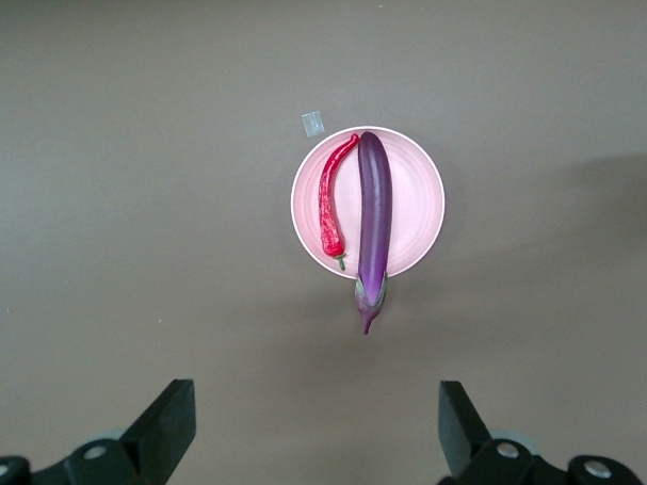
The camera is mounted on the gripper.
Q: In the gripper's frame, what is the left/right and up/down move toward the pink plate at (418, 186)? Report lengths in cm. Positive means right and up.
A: (+11, +9)
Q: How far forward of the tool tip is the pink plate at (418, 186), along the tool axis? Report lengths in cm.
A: 39
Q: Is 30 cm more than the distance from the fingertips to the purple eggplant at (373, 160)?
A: No
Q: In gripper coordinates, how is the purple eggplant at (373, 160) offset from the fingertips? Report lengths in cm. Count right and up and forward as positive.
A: (+5, +12, +36)
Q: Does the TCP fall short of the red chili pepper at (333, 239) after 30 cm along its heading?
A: Yes
